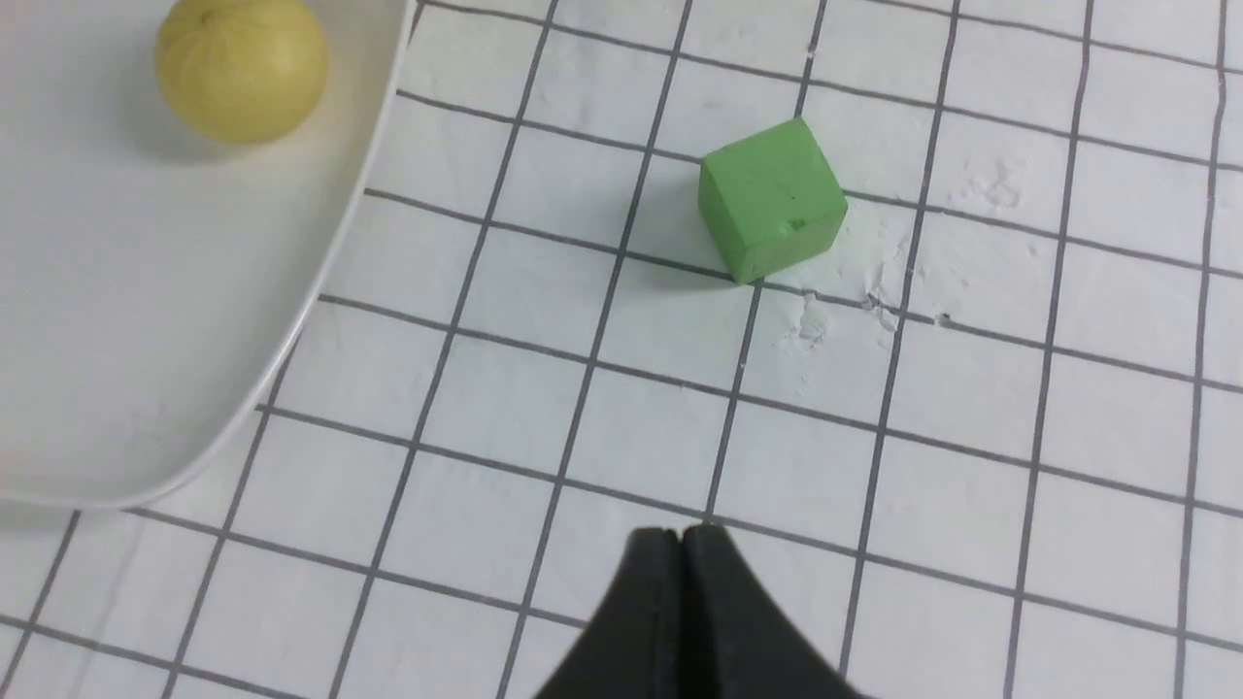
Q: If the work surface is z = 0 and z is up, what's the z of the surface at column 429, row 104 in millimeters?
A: 0 millimeters
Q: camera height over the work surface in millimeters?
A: 284 millimeters
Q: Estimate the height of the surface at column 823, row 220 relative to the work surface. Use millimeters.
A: 34 millimeters
